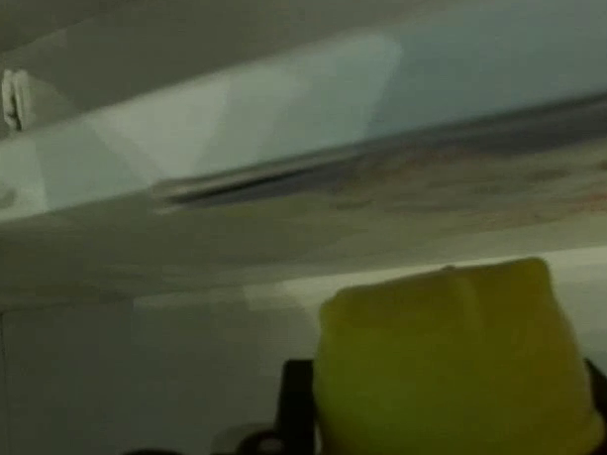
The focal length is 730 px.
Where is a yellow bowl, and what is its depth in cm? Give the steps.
Pixel: (454, 388)
Opposite edges: (318, 409), (581, 354)
Size in the image = sqrt((581 - 318)^2 + (409 - 354)^2) = 269 px
Physical size ≈ 5.0 cm
Distance = focal length * physical size / size in the image = 730 * 5.0 / 269 = 13.6 cm
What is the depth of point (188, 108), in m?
0.14
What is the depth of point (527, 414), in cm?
12.4
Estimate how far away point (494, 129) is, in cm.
11.6
